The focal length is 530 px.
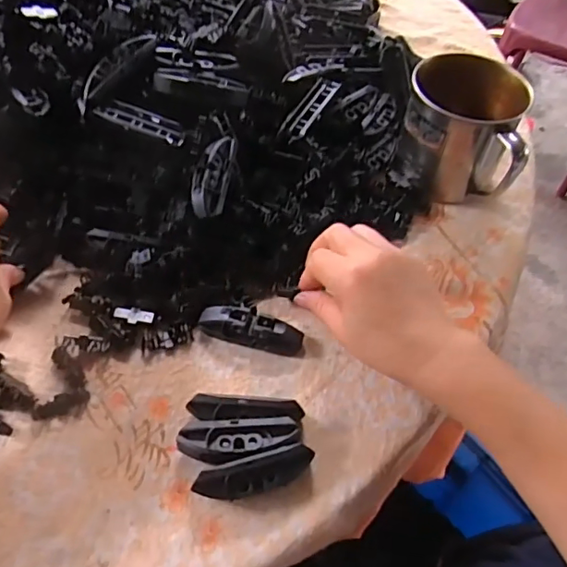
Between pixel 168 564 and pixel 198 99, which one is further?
pixel 198 99

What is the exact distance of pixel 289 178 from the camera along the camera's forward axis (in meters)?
0.42

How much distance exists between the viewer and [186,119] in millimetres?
402

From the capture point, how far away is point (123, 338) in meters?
0.36

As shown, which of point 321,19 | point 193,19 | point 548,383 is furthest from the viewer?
point 548,383

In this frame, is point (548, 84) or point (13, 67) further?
point (548, 84)

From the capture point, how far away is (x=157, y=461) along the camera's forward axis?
319 millimetres

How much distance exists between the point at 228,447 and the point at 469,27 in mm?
556

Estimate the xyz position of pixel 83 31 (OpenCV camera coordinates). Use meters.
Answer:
(-0.155, -0.195, 0.406)

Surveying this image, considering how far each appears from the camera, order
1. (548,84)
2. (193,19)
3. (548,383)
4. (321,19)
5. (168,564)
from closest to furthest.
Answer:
(168,564) → (193,19) → (321,19) → (548,383) → (548,84)

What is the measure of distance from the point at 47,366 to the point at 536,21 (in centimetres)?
137.5

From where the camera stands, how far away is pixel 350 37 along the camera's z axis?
51.8 cm

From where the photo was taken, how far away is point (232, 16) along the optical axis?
1.487 feet

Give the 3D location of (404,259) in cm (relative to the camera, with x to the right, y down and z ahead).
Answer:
(7.5, -1.5, 32.6)

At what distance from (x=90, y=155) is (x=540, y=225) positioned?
4.074 ft

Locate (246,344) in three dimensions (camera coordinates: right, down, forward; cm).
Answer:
(-2.6, 4.3, 36.5)

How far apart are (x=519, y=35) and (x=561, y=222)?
0.45m

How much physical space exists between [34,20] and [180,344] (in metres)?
0.27

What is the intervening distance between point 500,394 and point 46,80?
37.6cm

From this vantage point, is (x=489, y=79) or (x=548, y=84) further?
(x=548, y=84)

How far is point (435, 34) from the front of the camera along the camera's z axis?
1.976ft

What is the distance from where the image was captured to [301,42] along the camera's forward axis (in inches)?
19.94

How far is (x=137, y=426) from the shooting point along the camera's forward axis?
1.081ft
